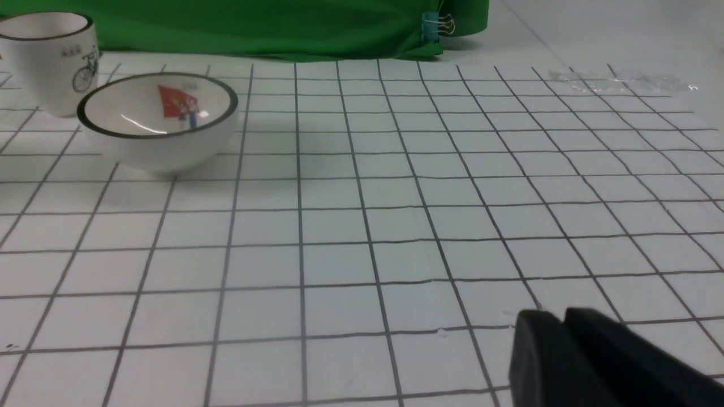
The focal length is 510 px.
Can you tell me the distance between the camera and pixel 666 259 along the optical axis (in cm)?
36.7

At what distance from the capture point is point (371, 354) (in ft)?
0.927

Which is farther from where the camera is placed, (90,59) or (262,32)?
(262,32)

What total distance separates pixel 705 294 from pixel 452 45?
47.1cm

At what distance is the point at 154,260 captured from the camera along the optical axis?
330 mm

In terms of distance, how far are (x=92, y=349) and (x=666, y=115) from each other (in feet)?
1.918

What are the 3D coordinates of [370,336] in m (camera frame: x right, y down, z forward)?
(-0.001, 0.071, 0.292)

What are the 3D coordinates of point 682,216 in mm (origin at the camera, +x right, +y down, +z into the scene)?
(247, 3, 412)

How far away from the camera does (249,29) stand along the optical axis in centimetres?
60.4

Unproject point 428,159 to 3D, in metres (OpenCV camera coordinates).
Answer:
(0.050, -0.047, 0.456)

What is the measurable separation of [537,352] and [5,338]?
29.2 centimetres

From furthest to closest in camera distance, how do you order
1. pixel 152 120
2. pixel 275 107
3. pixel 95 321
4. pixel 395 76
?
1. pixel 395 76
2. pixel 275 107
3. pixel 152 120
4. pixel 95 321

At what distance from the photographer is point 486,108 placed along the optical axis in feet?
1.801

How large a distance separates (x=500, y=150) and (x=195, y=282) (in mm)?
297

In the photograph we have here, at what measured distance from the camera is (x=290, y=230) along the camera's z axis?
0.363 meters

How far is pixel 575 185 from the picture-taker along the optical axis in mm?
438

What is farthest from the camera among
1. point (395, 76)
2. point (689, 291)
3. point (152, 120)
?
point (395, 76)

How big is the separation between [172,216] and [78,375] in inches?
5.24

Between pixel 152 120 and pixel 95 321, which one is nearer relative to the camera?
pixel 95 321

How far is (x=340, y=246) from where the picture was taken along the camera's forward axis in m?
0.353

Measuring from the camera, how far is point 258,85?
21.81 inches

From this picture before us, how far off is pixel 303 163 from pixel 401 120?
0.422ft

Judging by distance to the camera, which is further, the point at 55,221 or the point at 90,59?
the point at 90,59
